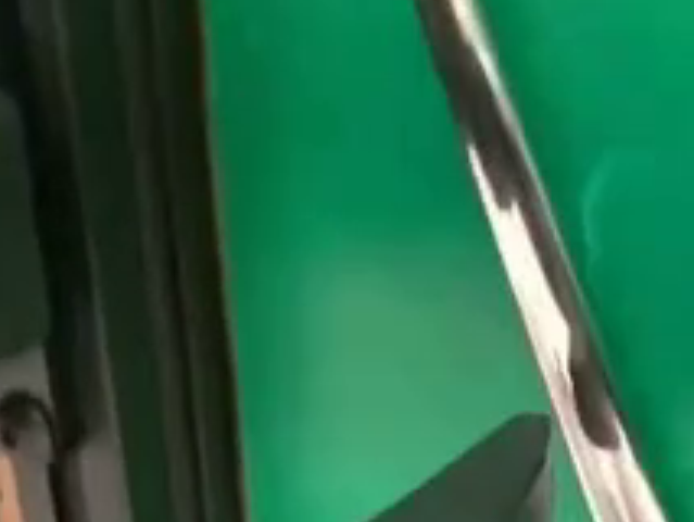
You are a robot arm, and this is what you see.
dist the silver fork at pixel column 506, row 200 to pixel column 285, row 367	2 in
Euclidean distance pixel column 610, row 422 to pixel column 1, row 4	3 in
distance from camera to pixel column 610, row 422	5 in
